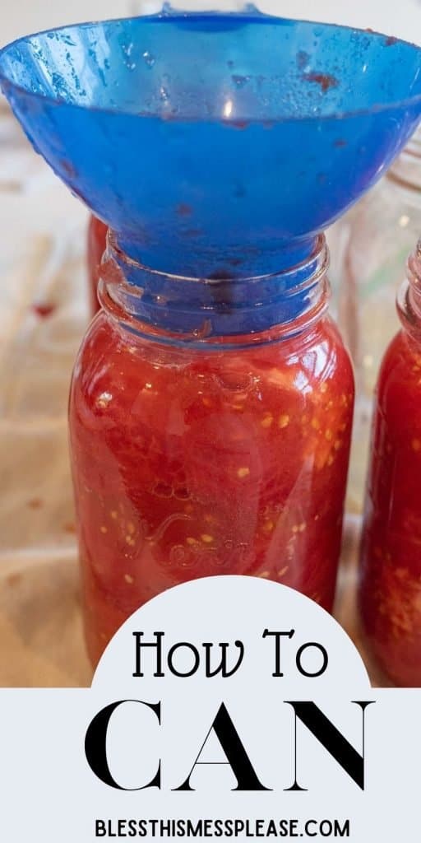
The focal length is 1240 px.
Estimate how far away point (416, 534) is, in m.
0.459
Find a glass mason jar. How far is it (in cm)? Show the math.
Pixel: (208, 435)
Endpoints: (94, 661), (245, 280)
Size in the image = sqrt((245 - 94)^2 + (661 - 280)^2) = 410 px
Real size ≈ 14.2 cm
Distance from the camera = focal length * real size / size in the image = 1240 * 14.2 / 410 = 42.9 cm
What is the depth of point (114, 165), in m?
0.360
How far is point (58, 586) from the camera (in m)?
0.545
